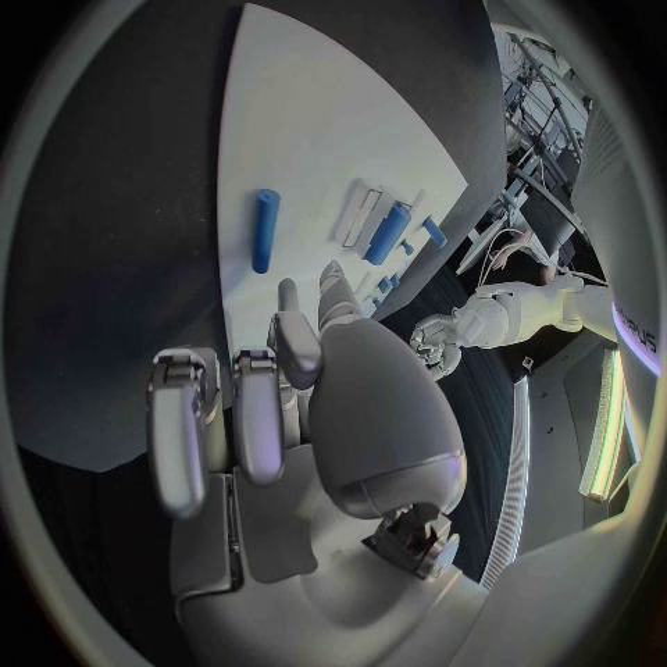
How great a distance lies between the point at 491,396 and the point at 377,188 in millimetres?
2214

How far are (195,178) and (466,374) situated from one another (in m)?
1.82

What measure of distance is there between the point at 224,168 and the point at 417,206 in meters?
0.23

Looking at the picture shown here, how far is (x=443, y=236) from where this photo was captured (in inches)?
8.99

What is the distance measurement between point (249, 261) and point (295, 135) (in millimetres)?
81

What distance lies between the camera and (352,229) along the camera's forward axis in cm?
16.2

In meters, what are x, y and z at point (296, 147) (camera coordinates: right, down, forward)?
(-0.019, -0.088, 0.090)

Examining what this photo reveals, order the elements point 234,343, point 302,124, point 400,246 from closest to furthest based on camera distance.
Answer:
point 302,124 → point 234,343 → point 400,246

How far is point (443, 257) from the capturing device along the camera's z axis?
578 mm

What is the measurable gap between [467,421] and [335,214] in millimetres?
1606

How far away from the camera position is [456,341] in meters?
0.35

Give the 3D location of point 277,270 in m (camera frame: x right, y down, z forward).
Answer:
(-0.046, -0.045, 0.161)

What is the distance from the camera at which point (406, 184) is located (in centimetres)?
16.9

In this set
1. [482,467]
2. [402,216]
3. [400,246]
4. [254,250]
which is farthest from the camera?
[482,467]

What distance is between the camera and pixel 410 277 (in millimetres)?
495

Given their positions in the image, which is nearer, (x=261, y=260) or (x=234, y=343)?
(x=261, y=260)

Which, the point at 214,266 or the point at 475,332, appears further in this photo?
the point at 475,332

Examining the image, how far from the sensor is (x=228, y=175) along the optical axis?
79mm

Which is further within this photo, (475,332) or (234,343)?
(475,332)

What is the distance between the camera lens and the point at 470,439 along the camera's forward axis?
43.91 inches

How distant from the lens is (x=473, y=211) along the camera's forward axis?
384mm

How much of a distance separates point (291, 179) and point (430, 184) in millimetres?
189

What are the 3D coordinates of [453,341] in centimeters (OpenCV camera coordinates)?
(27.3, 1.4, 35.5)
